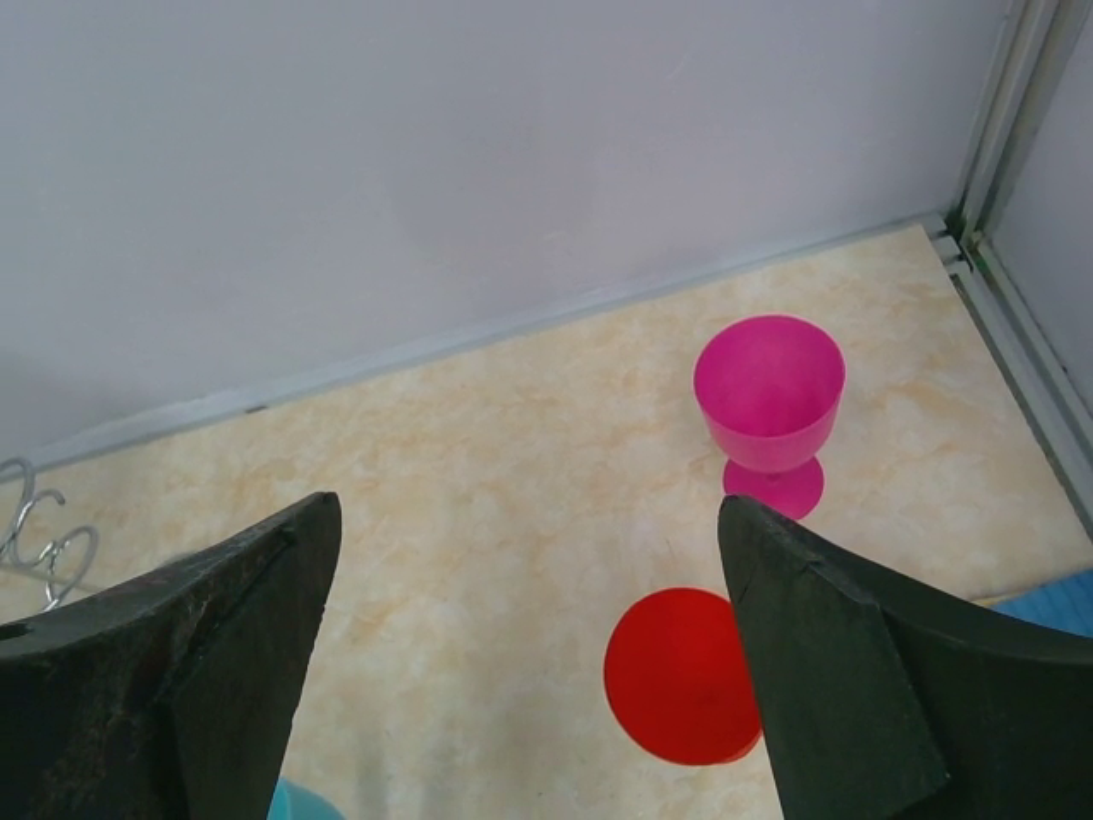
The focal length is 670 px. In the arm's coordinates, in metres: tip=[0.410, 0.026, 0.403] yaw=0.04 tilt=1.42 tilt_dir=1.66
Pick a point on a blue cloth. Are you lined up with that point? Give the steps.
Blue cloth: pixel (1061, 605)
Where the gripper would land if lowered vertically: (669, 677)
Gap right in the image: about 0.231 m
Gap up in the image: about 0.054 m
Image right, in the arm's axes = (cos(yaw), sin(yaw)) = (cos(0.04), sin(0.04)) = (0.999, 0.040)
Image up, in the arm's axes = (-sin(yaw), cos(yaw)) = (-0.040, 0.999)
Move = gap right * image right + gap up * image up = 0.231 * (0.999, 0.040) + 0.054 * (-0.040, 0.999) = (0.229, 0.063) m
Goal = tip + move = (0.410, 0.026) + (0.229, 0.063) = (0.639, 0.089) m
Distance to move = sqrt(0.229^2 + 0.063^2) = 0.238 m
Lined up (within 0.02 m)? 0.238 >= 0.02, so no
